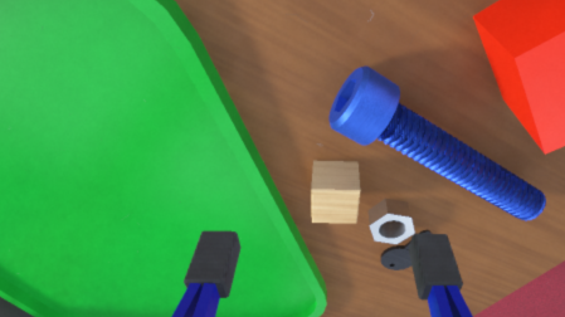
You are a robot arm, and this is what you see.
> Tell me how far the end effector's fingertips are from the cube at x=335, y=191. (in meters) Leave out the unit.
0.088
> Give me the depth of pixel x=240, y=74. (in meters) Leave out the unit.
0.163
> The key: left or right of the hand?
right
> Along the direction of approach, how far does the bolt lie ahead of the tips? (in meters) Leave out the unit.
0.074
> Compute the distance along the gripper's forward axis from the finger tips to the tray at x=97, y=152. (in meters) Leave out the unit.
0.096
